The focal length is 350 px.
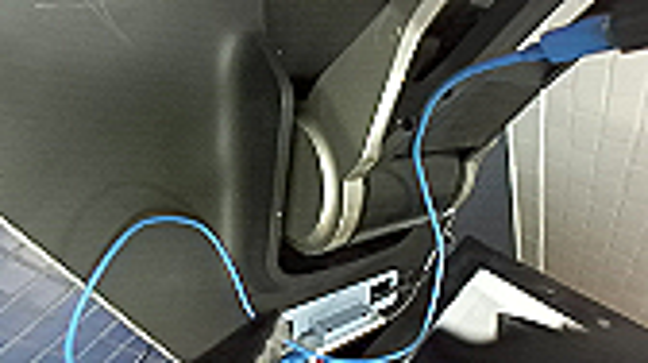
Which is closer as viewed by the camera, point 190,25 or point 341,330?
point 190,25

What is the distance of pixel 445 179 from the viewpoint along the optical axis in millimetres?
319

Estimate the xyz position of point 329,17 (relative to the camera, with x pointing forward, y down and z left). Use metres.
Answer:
(0.345, -0.174, -0.011)

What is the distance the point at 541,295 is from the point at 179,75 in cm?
94.2

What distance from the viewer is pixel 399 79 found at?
0.682 ft

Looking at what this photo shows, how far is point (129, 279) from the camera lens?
261mm

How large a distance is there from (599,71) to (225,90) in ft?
3.47

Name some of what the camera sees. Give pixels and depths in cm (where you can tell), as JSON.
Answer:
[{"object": "pale fitting", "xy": [333, 314], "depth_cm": 41.0}, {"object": "blue cable", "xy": [426, 195]}]

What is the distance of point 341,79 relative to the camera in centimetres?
23.6

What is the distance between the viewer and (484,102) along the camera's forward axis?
237 mm

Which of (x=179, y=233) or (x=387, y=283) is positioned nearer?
(x=179, y=233)

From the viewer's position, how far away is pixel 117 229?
249 mm

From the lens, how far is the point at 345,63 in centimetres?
23.2

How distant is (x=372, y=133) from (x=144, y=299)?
0.712 ft

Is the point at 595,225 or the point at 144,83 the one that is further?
the point at 595,225

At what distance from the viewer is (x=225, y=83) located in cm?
26.6

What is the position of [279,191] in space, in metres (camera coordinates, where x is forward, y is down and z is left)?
(0.281, 0.000, 0.032)

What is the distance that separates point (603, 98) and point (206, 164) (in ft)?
3.68
